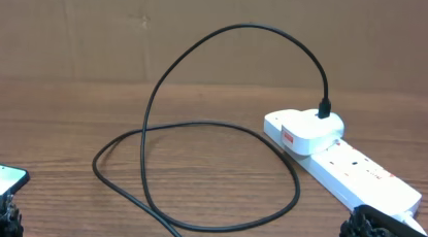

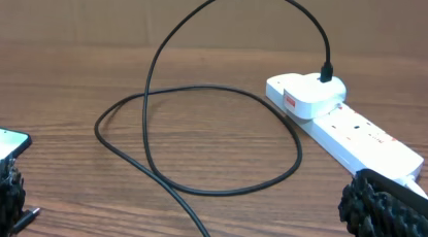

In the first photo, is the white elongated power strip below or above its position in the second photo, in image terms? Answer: Below
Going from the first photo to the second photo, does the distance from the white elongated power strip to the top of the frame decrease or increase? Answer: Decrease
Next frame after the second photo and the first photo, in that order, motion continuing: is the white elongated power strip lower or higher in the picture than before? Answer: Lower
